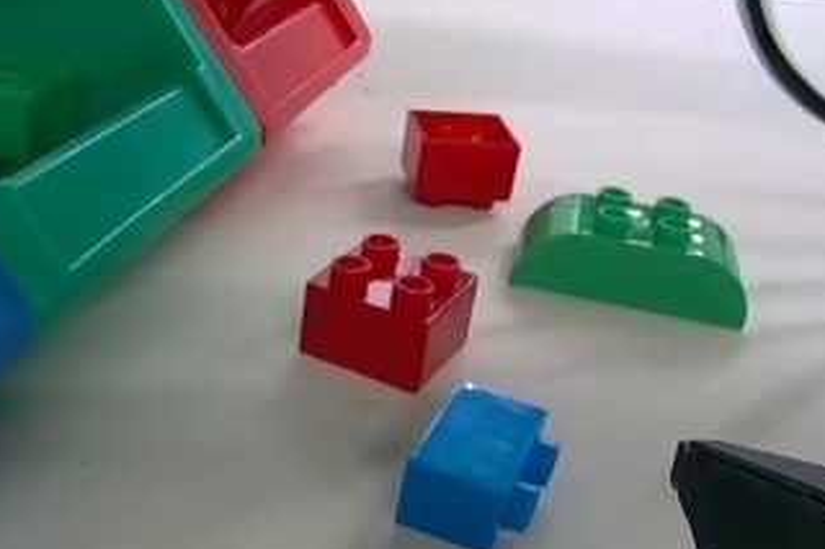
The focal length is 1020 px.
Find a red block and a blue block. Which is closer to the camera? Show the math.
Red block: pixel (388, 315), depth ~ 22.7 cm
Blue block: pixel (480, 470), depth ~ 18.2 cm
Compare the depths: 18.2 < 22.7
Closer to the camera: blue block
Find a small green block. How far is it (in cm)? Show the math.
Location: (607, 246)
Edge pixels: (526, 227), (738, 270)
Apparent size = sqrt((738 - 526)**2 + (270 - 227)**2) = 216 px
Actual size ~ 5.6 cm
Depth = focal length * actual size / apparent size = 1020 * 5.6 / 216 = 26.4 cm
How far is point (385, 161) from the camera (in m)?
0.354
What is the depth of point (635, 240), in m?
0.270
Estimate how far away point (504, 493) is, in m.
0.178
